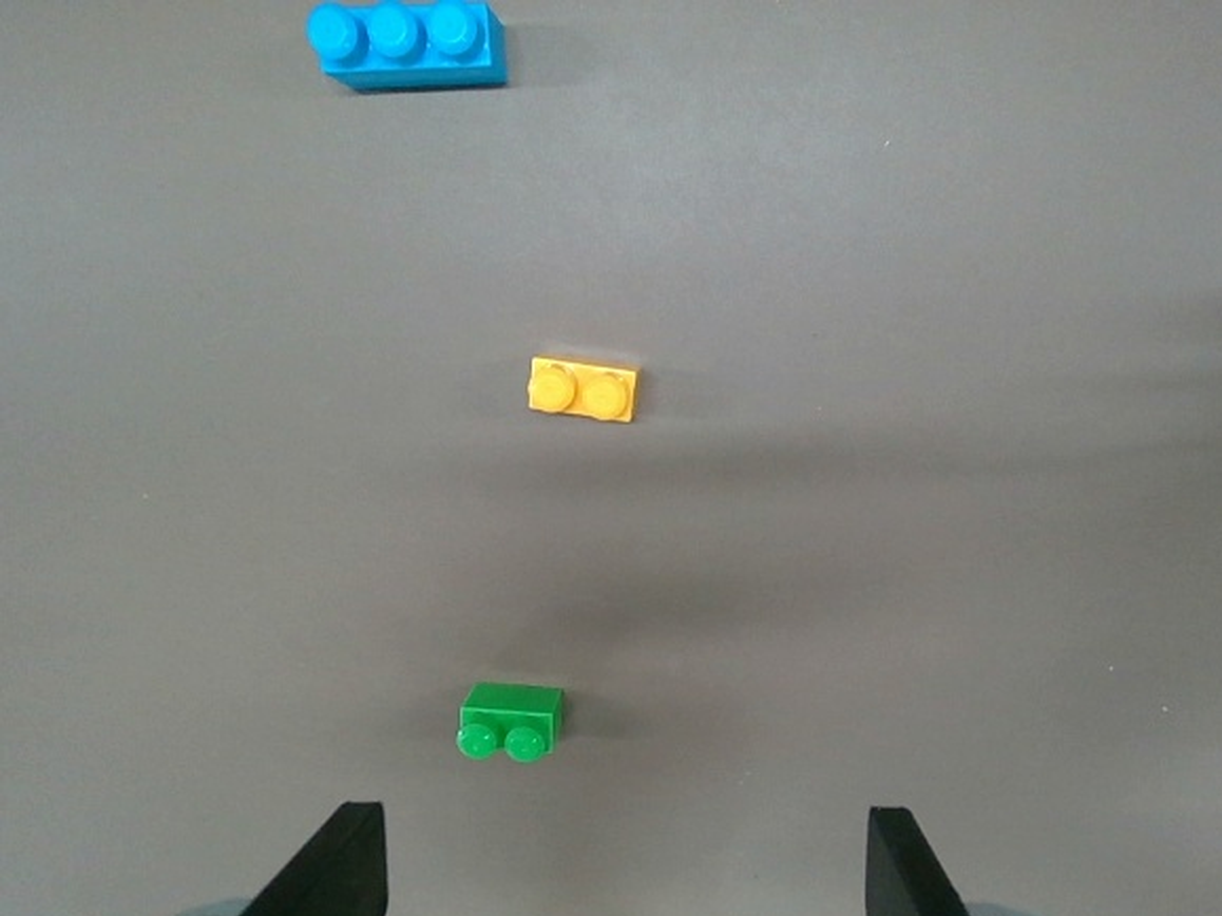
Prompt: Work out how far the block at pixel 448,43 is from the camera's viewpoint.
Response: 42.9 cm.

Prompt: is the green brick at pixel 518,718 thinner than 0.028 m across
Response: No.

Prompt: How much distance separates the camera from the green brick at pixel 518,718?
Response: 54.9 cm.

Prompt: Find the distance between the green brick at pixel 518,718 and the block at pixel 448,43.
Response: 40.4 cm.

